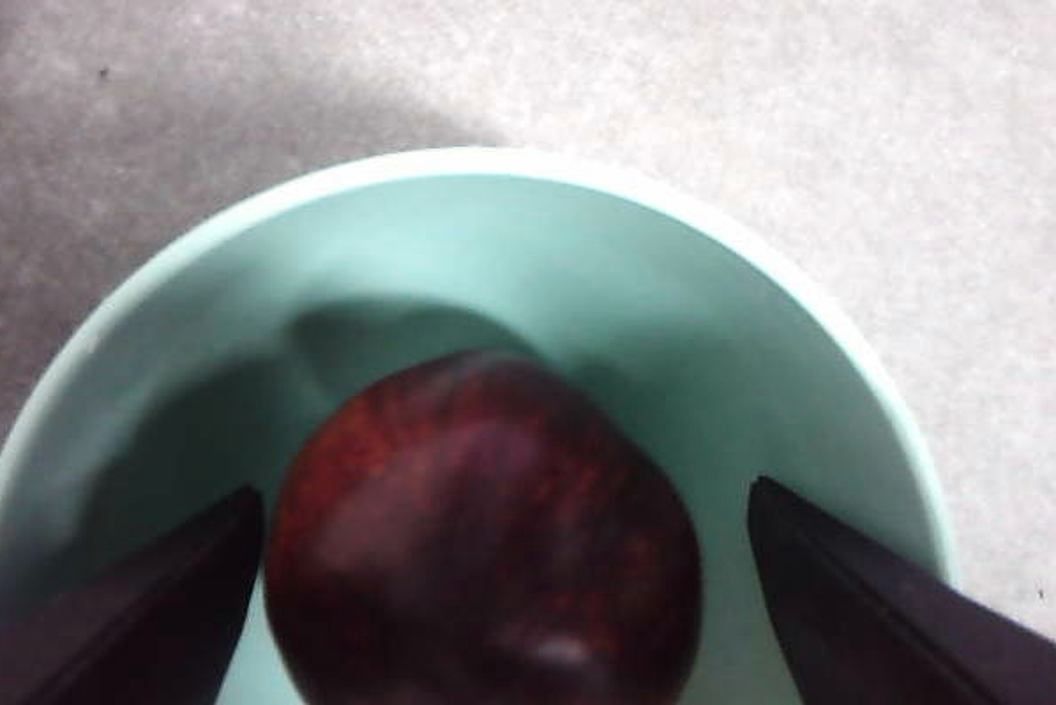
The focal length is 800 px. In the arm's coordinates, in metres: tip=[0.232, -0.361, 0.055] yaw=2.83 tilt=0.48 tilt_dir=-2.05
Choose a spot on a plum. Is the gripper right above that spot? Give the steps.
Plum: at (482, 546)
Going straight down, the gripper lands at: (516, 505)
Offset right in the picture ≈ -0.006 m
Offset up in the picture ≈ -0.001 m
Picture right, in the arm's axes = (cos(yaw), sin(yaw)) = (cos(2.83), sin(2.83)) = (-0.952, 0.307)
Picture up, in the arm's axes = (-sin(yaw), cos(yaw)) = (-0.307, -0.952)
Move = offset right * picture right + offset up * picture up = -0.006 * (-0.952, 0.307) + (-0.001) * (-0.307, -0.952) = (0.006, -0.001) m
Target = tip + move = (0.232, -0.361) + (0.006, -0.001) = (0.238, -0.362) m
Length of the move = sqrt(0.006^2 + (-0.001)^2) = 0.006 m
Lined up (within 0.02 m)? 0.006 < 0.02, so yes
